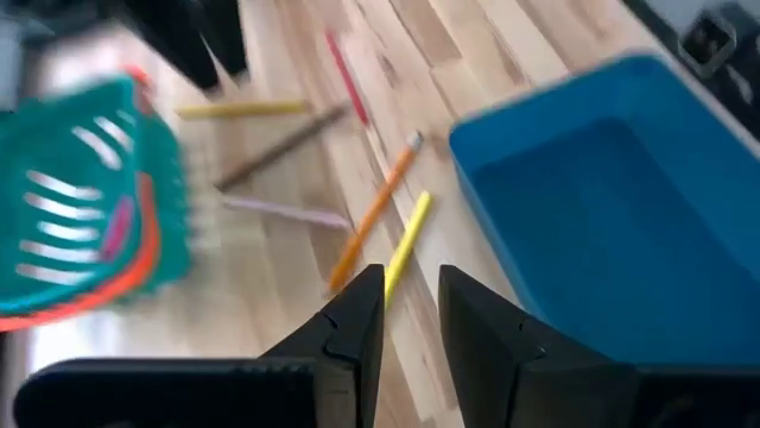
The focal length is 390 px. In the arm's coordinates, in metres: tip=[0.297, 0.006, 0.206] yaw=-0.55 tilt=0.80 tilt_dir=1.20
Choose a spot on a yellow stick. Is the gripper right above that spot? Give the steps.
Yellow stick: pixel (278, 107)
Where the gripper would land: (447, 356)
Gap right in the image ≈ -0.172 m
Gap up in the image ≈ 0.269 m
Image right, in the arm's axes = (cos(yaw), sin(yaw)) = (cos(-0.55), sin(-0.55)) = (0.853, -0.523)
Image up, in the arm's axes = (-sin(yaw), cos(yaw)) = (0.523, 0.853)
Move = gap right * image right + gap up * image up = -0.172 * (0.853, -0.523) + 0.269 * (0.523, 0.853) = (-0.006, 0.319) m
Goal = tip + move = (0.297, 0.006) + (-0.006, 0.319) = (0.291, 0.325) m
Distance to move = sqrt((-0.006)^2 + 0.319^2) = 0.319 m
Lined up (within 0.02 m)? 0.319 >= 0.02, so no
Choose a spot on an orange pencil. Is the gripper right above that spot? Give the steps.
Orange pencil: pixel (344, 269)
Where the gripper would land: (447, 356)
Gap right in the image ≈ -0.086 m
Gap up in the image ≈ 0.075 m
Image right, in the arm's axes = (cos(yaw), sin(yaw)) = (cos(-0.55), sin(-0.55)) = (0.853, -0.523)
Image up, in the arm's axes = (-sin(yaw), cos(yaw)) = (0.523, 0.853)
Move = gap right * image right + gap up * image up = -0.086 * (0.853, -0.523) + 0.075 * (0.523, 0.853) = (-0.034, 0.109) m
Goal = tip + move = (0.297, 0.006) + (-0.034, 0.109) = (0.263, 0.115) m
Distance to move = sqrt((-0.034)^2 + 0.109^2) = 0.114 m
Lined up (within 0.02 m)? 0.114 >= 0.02, so no
